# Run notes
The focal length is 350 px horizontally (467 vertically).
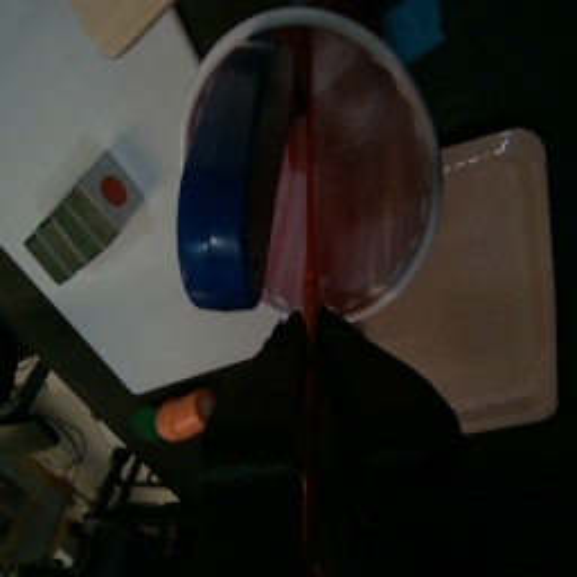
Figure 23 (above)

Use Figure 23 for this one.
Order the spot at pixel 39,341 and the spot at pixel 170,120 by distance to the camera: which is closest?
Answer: spot at pixel 170,120
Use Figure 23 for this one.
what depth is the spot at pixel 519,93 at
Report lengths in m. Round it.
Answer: 0.20
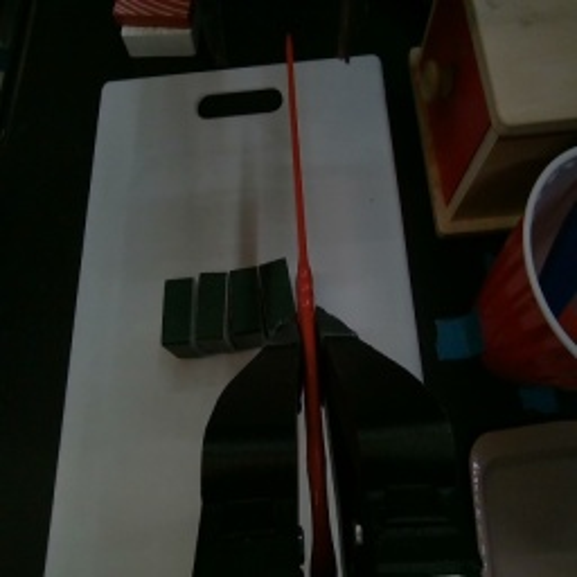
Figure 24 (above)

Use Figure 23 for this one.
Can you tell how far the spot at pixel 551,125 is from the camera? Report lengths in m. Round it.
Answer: 0.21
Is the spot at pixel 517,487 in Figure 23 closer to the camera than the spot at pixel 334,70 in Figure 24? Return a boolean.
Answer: false
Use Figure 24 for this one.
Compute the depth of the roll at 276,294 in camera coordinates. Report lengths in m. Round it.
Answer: 0.24
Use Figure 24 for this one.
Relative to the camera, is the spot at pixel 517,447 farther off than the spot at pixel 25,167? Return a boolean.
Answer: false
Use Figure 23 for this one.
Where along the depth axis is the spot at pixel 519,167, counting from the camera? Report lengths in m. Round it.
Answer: 0.22
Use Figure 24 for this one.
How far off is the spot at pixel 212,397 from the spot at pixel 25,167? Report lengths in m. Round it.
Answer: 0.25
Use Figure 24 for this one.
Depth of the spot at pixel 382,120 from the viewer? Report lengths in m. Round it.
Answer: 0.32
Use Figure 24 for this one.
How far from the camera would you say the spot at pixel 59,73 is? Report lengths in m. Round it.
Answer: 0.36
